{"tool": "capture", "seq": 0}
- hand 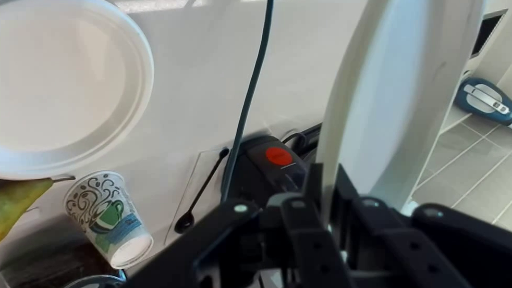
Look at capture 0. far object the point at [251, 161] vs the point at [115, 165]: The point at [251, 161].
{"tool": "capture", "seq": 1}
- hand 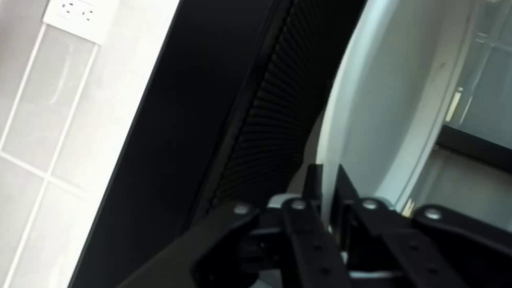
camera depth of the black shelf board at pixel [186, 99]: 19.3 cm.
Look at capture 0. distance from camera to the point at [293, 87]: 72.0 cm.
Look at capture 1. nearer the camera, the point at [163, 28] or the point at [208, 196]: The point at [208, 196].
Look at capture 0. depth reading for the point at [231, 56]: 55.9 cm.
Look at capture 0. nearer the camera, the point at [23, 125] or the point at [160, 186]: The point at [23, 125].
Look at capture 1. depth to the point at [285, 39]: 21.8 cm.
